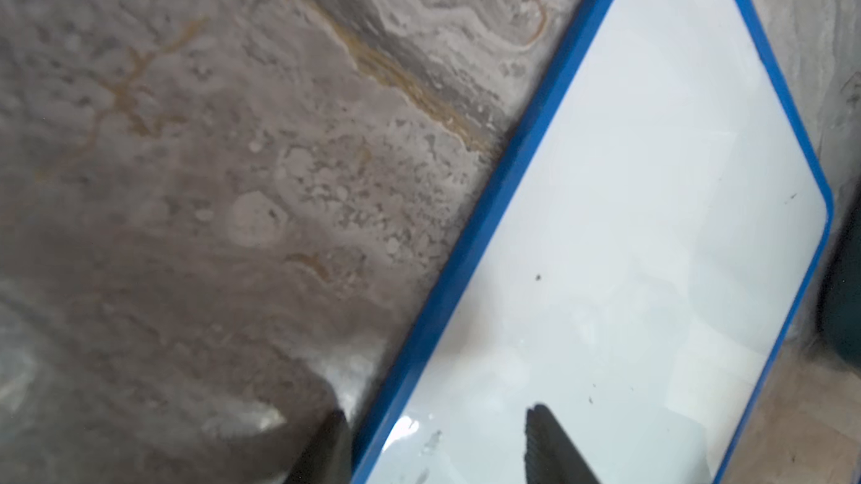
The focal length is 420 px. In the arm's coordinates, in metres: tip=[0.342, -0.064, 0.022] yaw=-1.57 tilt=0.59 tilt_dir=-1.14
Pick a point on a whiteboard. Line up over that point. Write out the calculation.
Whiteboard: pixel (617, 292)
Where the gripper would land: (423, 402)
Gap right in the image ≈ 0.071 m
Gap up in the image ≈ 0.010 m
Image right, in the arm's axes = (cos(yaw), sin(yaw)) = (cos(-1.57), sin(-1.57)) = (0.001, -1.000)
Image up, in the arm's axes = (-sin(yaw), cos(yaw)) = (1.000, 0.001)
Move = gap right · image right + gap up · image up = 0.071 · (0.001, -1.000) + 0.010 · (1.000, 0.001) = (0.010, -0.071) m
Target = tip + move = (0.342, -0.064) + (0.010, -0.071) = (0.352, -0.135) m
Distance to move = √(0.010² + (-0.071)²) = 0.072 m
Lined up before moving (within 0.02 m)? 0.072 ≥ 0.02, so no
